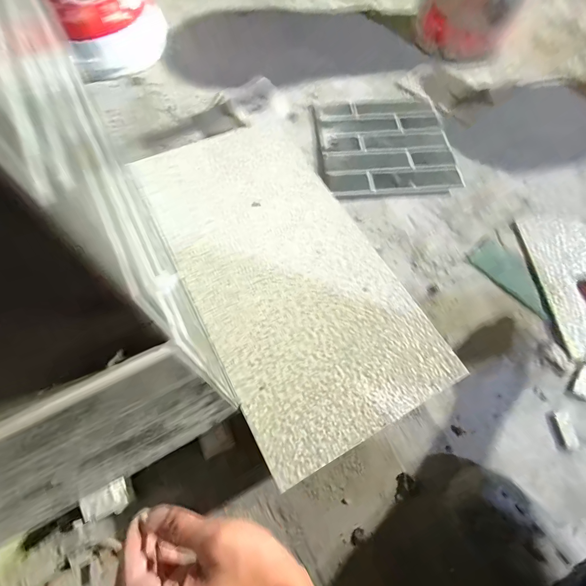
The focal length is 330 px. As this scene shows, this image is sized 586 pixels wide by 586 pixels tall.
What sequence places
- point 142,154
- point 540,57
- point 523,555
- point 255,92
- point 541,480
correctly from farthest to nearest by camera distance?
1. point 540,57
2. point 255,92
3. point 142,154
4. point 541,480
5. point 523,555

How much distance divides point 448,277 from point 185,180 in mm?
525

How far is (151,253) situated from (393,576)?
1.855 feet

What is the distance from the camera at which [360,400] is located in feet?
1.46

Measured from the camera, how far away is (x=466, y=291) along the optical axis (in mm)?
625

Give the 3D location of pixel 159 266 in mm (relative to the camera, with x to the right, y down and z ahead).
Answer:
(-205, -41, 515)

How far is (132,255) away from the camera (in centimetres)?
51.8

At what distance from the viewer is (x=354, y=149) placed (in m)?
0.77

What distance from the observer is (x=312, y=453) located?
413 mm

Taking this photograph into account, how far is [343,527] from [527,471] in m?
0.29

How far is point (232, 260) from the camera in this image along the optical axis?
53.2 centimetres

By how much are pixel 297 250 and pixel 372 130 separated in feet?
1.45

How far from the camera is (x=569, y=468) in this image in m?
0.51

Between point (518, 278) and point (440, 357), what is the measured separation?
29.7 centimetres

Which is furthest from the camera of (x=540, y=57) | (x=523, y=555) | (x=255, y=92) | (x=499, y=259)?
(x=540, y=57)

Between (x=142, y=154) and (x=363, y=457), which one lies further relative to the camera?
(x=142, y=154)

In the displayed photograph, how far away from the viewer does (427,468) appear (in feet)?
1.61

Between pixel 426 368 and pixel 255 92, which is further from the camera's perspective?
pixel 255 92

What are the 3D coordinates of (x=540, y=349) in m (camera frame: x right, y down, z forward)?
(0.425, 0.097, 0.575)

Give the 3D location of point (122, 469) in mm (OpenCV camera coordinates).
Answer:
(-186, 192, 363)

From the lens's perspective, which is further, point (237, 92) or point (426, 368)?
point (237, 92)

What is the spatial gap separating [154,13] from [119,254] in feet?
2.64

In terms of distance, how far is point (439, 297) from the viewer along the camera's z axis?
624mm
